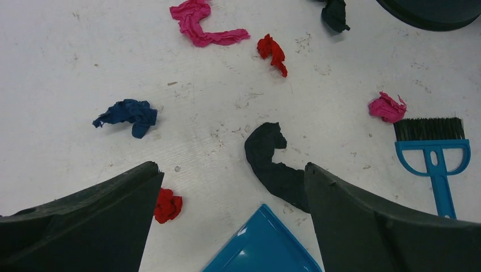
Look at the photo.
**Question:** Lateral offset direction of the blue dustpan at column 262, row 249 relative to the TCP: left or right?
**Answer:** right

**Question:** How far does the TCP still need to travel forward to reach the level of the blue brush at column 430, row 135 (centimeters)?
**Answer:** 14.1

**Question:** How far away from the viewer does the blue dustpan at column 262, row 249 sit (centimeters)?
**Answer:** 28.6

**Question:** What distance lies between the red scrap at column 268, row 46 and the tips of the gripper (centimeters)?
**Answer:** 22.8

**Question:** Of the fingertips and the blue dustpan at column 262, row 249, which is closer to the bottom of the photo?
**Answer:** the blue dustpan at column 262, row 249

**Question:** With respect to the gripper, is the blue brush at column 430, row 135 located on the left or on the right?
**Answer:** right

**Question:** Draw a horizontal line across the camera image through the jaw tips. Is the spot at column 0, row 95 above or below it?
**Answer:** above

